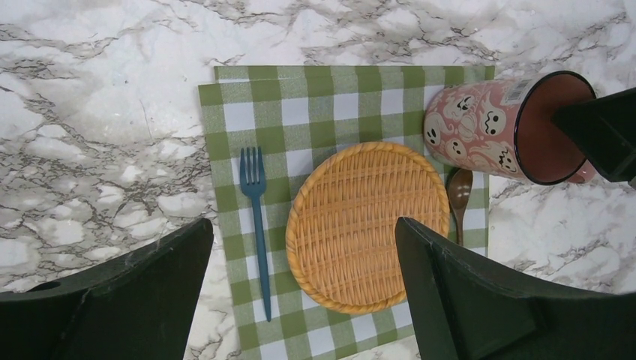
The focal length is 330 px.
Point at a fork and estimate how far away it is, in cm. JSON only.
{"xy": [253, 168], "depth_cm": 29.4}
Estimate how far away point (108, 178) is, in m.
0.27
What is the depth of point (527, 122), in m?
0.23
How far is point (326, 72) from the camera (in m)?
0.30
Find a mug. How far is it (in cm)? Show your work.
Position in the image: (493, 135)
Endpoints: (509, 78), (510, 177)
Span in the image = sqrt((510 - 509)^2 + (177 - 78)^2) = 99 px
True span ≈ 7.7 cm
Depth = focal length * true span / span in the image = 330 * 7.7 / 99 = 25.7 cm
